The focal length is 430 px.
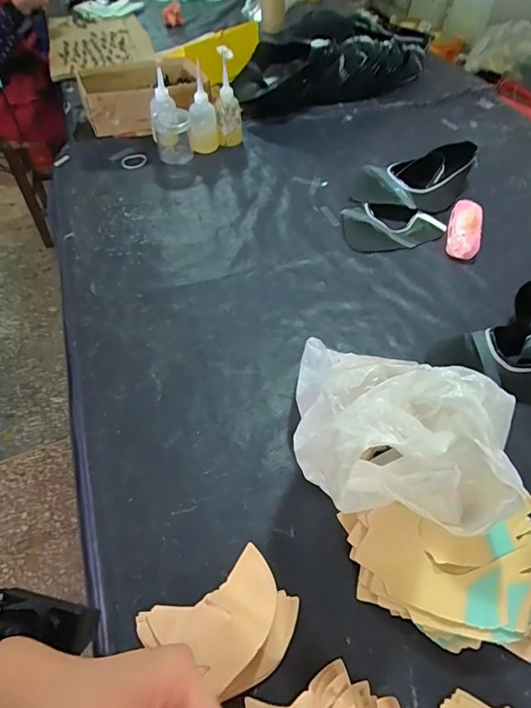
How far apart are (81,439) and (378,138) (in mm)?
980

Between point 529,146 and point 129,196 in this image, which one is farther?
point 529,146

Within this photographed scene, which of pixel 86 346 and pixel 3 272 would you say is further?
pixel 3 272

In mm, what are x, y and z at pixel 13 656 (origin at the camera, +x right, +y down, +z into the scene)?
(-147, 177, 250)

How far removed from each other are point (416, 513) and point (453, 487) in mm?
47

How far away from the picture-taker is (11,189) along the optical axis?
2.195 metres

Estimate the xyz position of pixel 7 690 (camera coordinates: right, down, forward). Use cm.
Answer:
(-14.4, 18.8, 23.9)

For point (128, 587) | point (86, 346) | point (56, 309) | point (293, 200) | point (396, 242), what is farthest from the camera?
point (56, 309)

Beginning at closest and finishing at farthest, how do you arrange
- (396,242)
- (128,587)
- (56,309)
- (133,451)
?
(128,587)
(133,451)
(396,242)
(56,309)

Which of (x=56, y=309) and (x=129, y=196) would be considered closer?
(x=129, y=196)

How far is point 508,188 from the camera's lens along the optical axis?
0.936m

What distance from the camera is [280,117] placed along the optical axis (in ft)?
3.634

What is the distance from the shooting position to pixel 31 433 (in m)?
1.397

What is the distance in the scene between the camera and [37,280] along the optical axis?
1.833 meters

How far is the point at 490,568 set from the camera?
1.449ft

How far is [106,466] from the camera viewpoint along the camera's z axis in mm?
525

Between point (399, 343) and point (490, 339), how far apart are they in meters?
0.127

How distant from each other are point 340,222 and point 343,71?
53.5cm

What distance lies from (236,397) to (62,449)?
39.42 inches

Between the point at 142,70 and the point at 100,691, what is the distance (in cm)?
119.6

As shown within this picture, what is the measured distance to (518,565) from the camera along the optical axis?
1.478 ft

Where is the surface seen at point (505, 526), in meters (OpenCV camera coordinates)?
(0.270, 0.194, 0.480)

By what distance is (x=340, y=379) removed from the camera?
1.574 ft
